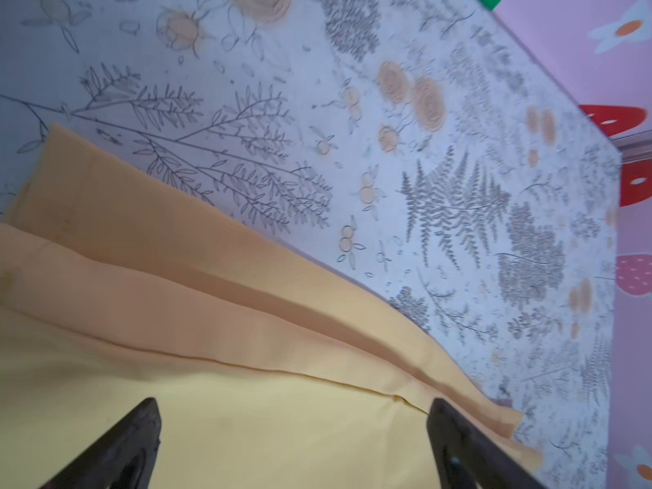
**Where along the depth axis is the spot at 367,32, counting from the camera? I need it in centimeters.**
19.4cm

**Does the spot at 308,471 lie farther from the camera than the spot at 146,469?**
yes

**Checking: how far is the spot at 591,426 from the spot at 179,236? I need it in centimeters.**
57.8cm

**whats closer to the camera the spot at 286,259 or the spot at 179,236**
the spot at 179,236

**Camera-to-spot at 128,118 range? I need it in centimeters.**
11.4cm

